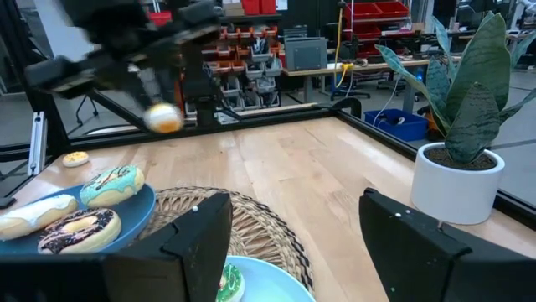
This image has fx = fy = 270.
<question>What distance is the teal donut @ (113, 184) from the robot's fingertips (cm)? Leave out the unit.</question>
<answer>33</answer>
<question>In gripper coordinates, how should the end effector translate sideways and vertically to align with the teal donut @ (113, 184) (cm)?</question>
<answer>left: 22 and down: 11</answer>
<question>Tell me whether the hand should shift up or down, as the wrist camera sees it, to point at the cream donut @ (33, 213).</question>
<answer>down</answer>
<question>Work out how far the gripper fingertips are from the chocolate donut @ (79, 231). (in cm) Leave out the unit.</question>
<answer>31</answer>
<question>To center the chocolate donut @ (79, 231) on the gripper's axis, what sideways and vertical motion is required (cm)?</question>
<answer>left: 23 and down: 14</answer>
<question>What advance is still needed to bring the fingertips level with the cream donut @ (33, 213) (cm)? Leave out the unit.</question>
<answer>18</answer>
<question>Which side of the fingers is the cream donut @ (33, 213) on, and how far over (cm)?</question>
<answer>left: 29</answer>
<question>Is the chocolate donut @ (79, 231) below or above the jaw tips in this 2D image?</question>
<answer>below</answer>
